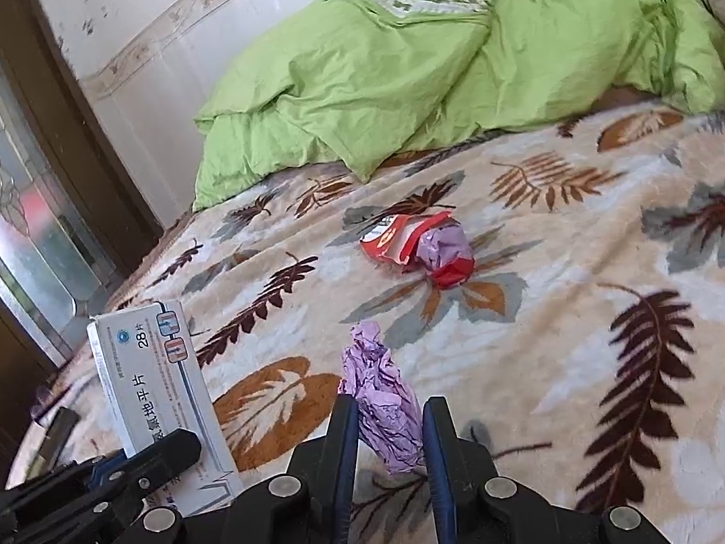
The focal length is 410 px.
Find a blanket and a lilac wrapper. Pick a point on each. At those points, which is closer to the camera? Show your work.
Blanket: at (690, 323), depth ≈ 20.9 cm
Lilac wrapper: at (391, 421), depth ≈ 12.2 cm
Depths: 12.2 < 20.9
Answer: lilac wrapper
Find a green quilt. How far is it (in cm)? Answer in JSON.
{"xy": [443, 44], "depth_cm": 57.4}
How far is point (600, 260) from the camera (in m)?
0.289
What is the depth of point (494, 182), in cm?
46.9
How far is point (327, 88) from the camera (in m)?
0.620
